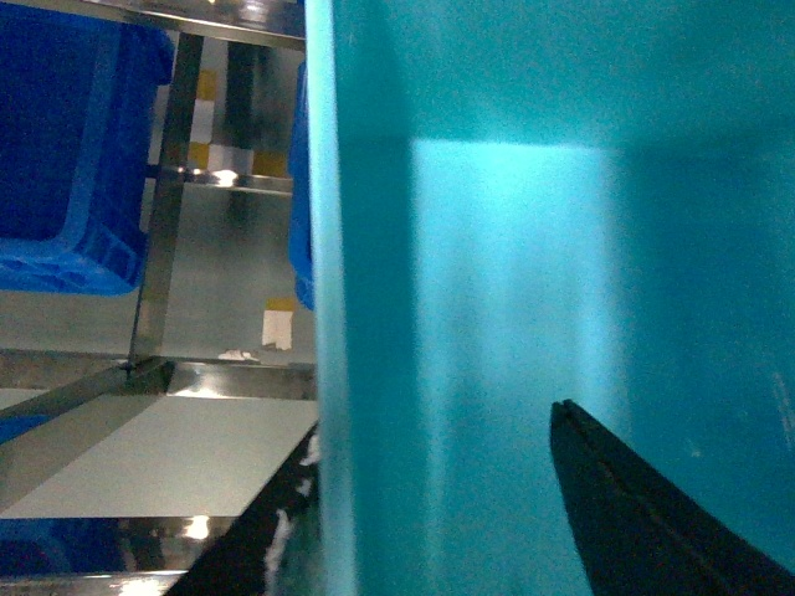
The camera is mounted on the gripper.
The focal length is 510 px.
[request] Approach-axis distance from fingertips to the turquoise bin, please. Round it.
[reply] 10 cm.
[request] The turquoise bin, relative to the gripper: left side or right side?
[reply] Right.
